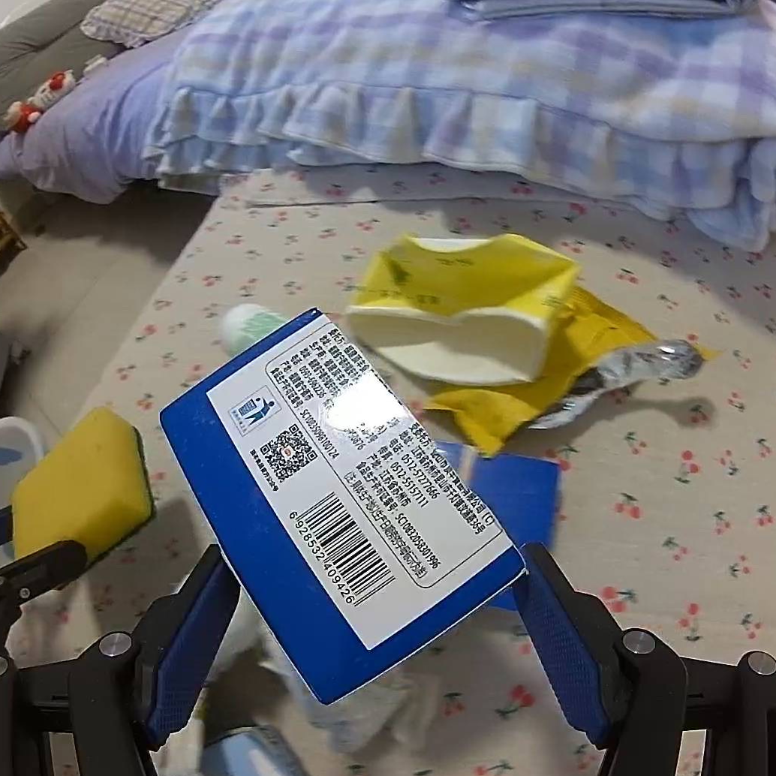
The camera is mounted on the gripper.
Input: To get to the flat blue card in this view, which way must the blue carton at (344,503) slide, left or right?
Output: Right.
Input: Tell me whether the blue carton at (344,503) is left or right of the yellow foil wrapper in the image.
Output: Left.
Input: Is the blue carton at (344,503) wider than a width of 0.028 metres? (Y/N)
Output: Y.
Input: What depth direction, closer to the camera or farther from it, takes the blue carton at (344,503) to the yellow foil wrapper?
Output: Farther.
Input: The flat blue card is fixed. To meet it, should the blue carton at (344,503) go farther from the camera or closer to the camera? Reply with one of those two words.
Output: Farther.
Input: The yellow foil wrapper is the goal: which vertical direction on screen gets the flat blue card there?
Output: Up.
